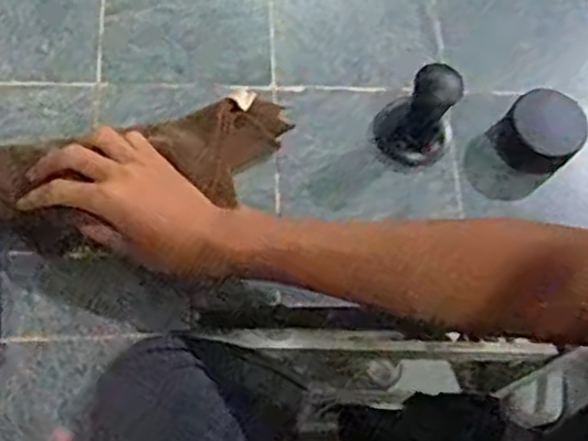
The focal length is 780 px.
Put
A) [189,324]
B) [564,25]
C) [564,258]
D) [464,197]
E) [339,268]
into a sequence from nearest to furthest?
[564,258]
[339,268]
[189,324]
[464,197]
[564,25]

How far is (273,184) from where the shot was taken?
63.7 cm

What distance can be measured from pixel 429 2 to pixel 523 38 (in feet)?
0.302

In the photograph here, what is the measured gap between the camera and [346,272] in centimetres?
52.6

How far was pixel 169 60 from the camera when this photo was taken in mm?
671

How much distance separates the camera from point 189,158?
1.985 feet

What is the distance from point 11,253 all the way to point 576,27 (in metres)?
0.542

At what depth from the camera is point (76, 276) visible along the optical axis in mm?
591

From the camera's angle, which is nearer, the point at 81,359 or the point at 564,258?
the point at 564,258

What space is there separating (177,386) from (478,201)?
0.943ft

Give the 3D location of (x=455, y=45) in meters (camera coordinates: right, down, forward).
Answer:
(0.145, -0.157, 0.716)

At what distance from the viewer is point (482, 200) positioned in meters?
0.656

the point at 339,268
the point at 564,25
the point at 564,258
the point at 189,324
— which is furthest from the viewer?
the point at 564,25

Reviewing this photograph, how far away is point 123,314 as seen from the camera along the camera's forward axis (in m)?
0.583

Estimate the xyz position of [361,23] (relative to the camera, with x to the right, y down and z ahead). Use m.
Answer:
(0.060, -0.176, 0.704)

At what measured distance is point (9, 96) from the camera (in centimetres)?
63.7

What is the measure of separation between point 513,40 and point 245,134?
0.905 ft

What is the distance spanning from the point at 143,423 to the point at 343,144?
0.277m

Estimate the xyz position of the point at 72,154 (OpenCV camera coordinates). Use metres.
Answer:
(-0.164, -0.049, 0.566)

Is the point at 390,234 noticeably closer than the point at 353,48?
Yes

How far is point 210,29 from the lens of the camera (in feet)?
2.282

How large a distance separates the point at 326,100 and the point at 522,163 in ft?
0.562

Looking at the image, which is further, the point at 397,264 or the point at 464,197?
the point at 464,197
